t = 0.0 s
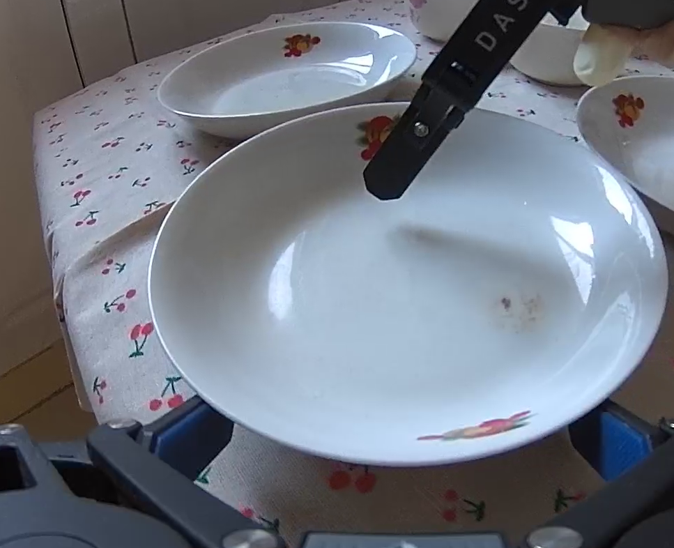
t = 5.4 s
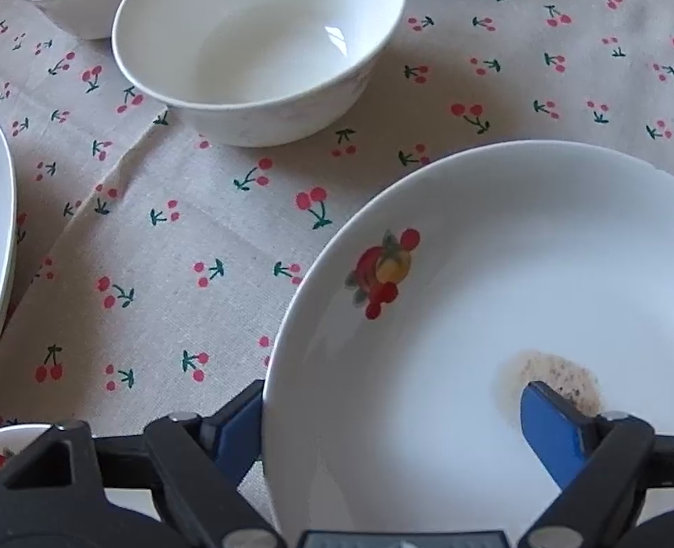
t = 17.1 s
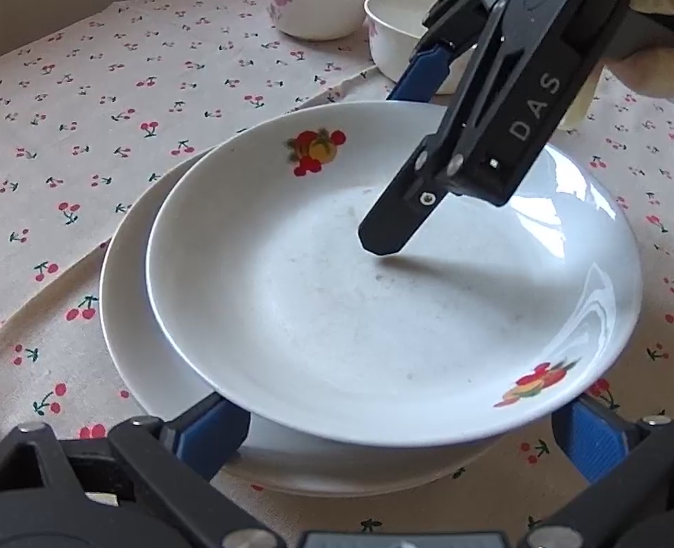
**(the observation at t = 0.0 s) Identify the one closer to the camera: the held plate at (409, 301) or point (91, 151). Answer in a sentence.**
The nearer to the camera, of the held plate at (409, 301) and point (91, 151), is the held plate at (409, 301).

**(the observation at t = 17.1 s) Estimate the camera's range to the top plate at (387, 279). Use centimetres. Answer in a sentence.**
The top plate at (387, 279) appears at a camera distance of 18.9 centimeters.

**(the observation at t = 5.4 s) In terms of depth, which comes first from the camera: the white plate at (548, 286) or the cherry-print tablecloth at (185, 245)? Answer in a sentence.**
Looking at the white plate at (548, 286) and the cherry-print tablecloth at (185, 245), the camera sits closer to the white plate.

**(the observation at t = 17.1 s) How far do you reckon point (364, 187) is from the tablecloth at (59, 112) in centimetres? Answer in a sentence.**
As the crow flies, point (364, 187) to the tablecloth at (59, 112) is 24.0 centimeters.

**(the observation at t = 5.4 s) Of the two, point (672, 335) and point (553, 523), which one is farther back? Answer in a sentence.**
Of point (672, 335) and point (553, 523), the one with the larger depth is point (672, 335).

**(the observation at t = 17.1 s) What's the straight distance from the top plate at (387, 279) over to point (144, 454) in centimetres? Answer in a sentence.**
Going straight from the top plate at (387, 279) to point (144, 454) covers 12.1 centimeters.

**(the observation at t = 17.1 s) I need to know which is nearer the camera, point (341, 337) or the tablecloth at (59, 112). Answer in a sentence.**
The nearer to the camera, of point (341, 337) and the tablecloth at (59, 112), is point (341, 337).

